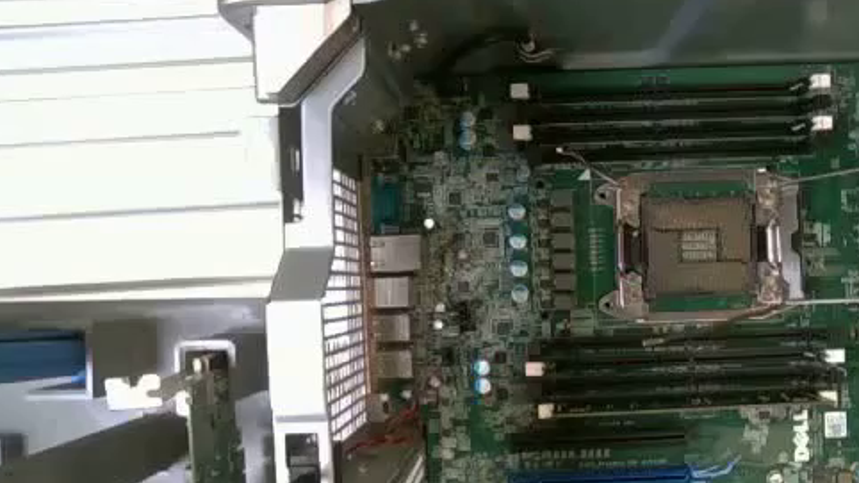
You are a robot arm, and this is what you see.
Q1. depth from camera for the motherboard at (679,291)
A1. Relative to the camera, the motherboard at (679,291) sits at a depth of 35.4 centimeters.

Q2. Can you estimate how wide the CPU socket at (703,237) actually is?
A2. The CPU socket at (703,237) is roughly 8.6 centimeters across.

